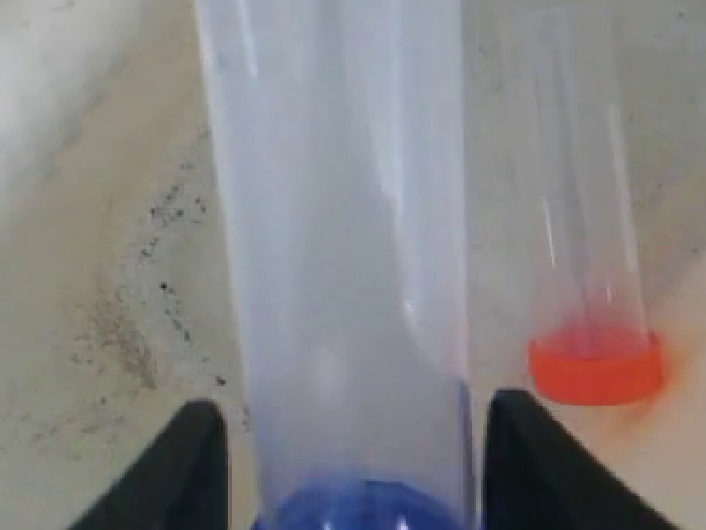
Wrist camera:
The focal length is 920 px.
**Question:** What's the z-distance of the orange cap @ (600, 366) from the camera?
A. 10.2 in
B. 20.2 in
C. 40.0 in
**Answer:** A

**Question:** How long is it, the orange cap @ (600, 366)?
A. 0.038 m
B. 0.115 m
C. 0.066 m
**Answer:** A

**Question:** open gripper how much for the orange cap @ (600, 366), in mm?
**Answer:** 22 mm

